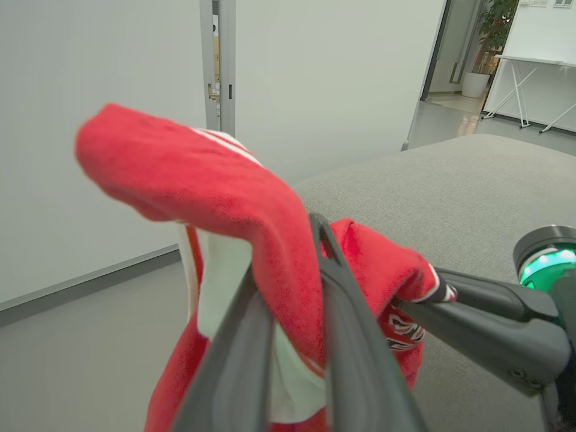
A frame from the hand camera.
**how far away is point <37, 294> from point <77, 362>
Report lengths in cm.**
19.1 centimetres

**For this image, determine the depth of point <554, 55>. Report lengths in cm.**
263.5 centimetres

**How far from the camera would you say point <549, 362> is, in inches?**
4.0 inches

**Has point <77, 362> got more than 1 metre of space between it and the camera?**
no

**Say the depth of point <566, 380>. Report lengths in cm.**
10.4 centimetres

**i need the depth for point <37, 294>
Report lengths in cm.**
64.8 centimetres

